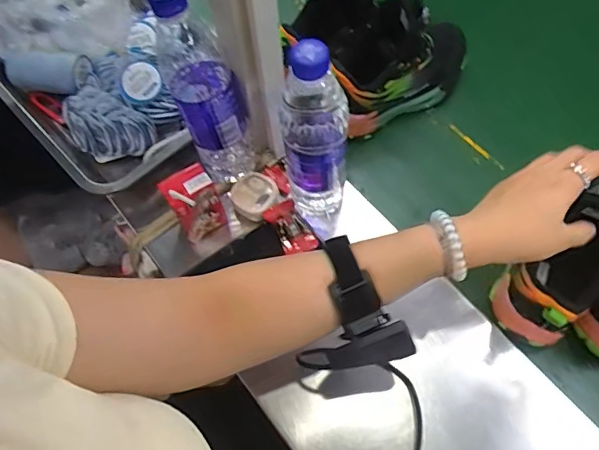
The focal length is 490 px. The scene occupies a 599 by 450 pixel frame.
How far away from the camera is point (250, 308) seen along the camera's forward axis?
360 mm

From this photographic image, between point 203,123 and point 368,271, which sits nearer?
point 368,271

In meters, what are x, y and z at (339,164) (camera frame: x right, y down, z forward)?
(0.040, -0.060, 0.481)

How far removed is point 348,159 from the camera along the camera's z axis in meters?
0.600

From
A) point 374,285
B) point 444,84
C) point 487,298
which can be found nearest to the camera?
point 374,285

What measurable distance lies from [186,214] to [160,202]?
0.319 feet

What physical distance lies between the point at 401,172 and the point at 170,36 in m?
0.327

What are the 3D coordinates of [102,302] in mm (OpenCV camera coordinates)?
(-123, 48, 305)

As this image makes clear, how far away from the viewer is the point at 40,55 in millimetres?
572

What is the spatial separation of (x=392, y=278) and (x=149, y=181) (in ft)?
1.106

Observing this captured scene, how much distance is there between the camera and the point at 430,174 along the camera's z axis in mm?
610

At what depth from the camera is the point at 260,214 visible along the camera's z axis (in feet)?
1.751

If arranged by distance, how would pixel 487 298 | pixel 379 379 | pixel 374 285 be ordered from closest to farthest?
pixel 374 285 < pixel 379 379 < pixel 487 298

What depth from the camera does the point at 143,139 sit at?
542 millimetres

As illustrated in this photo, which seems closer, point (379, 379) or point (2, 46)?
point (379, 379)

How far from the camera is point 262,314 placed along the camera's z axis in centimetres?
36.4

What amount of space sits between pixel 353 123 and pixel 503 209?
0.254 m

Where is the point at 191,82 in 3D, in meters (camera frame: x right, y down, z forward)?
(-0.109, -0.143, 0.489)

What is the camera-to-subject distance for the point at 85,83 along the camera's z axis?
1.858 ft

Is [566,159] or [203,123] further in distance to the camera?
[203,123]

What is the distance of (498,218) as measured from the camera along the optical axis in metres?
0.378

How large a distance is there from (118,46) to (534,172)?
1.581ft

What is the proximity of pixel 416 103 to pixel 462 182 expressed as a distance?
4.67 inches
